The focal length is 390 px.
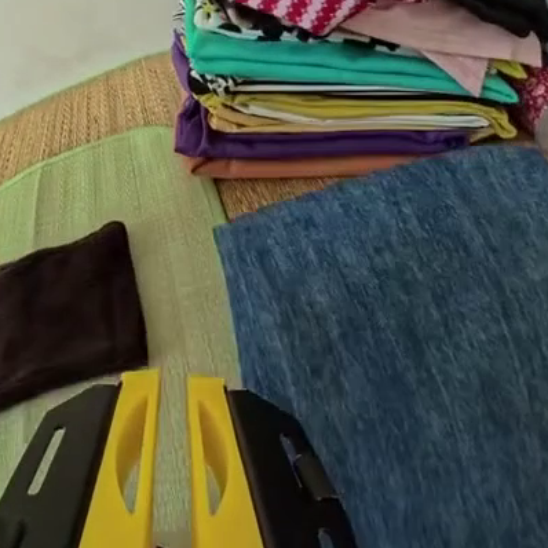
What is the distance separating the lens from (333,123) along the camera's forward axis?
35.8 centimetres

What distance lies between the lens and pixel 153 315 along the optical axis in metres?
0.293

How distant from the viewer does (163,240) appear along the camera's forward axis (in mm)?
343

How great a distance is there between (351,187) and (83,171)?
13.36 inches

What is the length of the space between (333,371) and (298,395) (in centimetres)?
2.4

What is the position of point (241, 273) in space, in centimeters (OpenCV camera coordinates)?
(-2.0, -0.1, 24.1)

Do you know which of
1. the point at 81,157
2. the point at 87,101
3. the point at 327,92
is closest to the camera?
the point at 327,92

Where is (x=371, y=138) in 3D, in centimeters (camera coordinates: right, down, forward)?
(9.3, -12.8, 36.4)

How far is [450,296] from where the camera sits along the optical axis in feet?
0.721

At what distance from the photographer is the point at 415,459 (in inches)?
7.32

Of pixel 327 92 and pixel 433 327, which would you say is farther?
pixel 327 92

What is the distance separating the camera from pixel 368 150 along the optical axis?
36.6 cm

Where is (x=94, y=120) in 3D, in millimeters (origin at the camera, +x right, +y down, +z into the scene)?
(-245, -240, 520)

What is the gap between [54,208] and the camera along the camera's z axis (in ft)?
1.310

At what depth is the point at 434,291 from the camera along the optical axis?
22.3 centimetres

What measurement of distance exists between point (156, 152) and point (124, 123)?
0.115 m

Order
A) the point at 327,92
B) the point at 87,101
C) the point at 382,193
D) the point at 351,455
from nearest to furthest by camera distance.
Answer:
the point at 351,455
the point at 382,193
the point at 327,92
the point at 87,101

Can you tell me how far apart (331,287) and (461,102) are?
0.259 metres

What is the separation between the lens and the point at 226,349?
0.271 metres

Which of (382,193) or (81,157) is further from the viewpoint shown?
(81,157)

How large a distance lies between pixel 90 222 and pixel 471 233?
0.340 meters

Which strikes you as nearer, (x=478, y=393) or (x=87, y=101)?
(x=478, y=393)

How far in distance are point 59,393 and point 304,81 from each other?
321 mm
